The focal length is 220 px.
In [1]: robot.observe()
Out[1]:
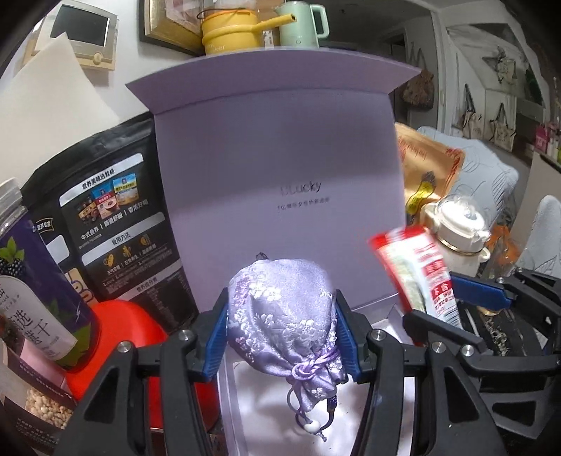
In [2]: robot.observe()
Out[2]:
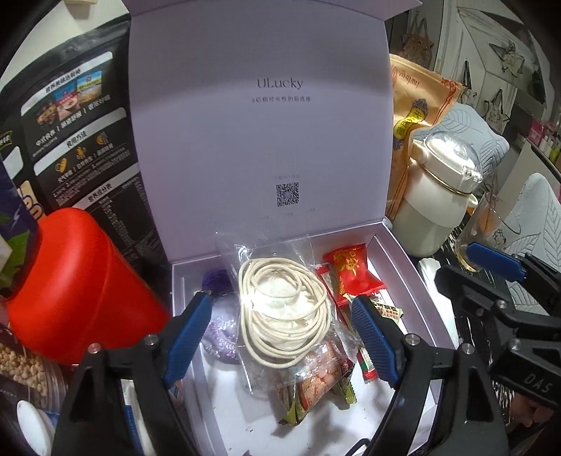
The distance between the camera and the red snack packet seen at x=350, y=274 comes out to 0.199 m.
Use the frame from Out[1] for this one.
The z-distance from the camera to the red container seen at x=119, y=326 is 0.108 m.
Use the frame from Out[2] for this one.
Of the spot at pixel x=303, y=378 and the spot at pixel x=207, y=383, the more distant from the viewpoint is the spot at pixel x=207, y=383.
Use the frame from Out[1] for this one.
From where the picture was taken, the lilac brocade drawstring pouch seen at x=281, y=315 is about 0.085 m away.
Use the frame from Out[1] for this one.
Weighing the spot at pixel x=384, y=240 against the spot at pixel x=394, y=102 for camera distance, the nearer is the spot at pixel x=384, y=240.
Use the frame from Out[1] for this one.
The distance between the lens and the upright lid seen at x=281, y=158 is 0.164 m.
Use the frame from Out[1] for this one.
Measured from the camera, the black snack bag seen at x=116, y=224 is 0.139 m away.
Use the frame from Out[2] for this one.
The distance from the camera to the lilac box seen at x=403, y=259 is 0.195 m.
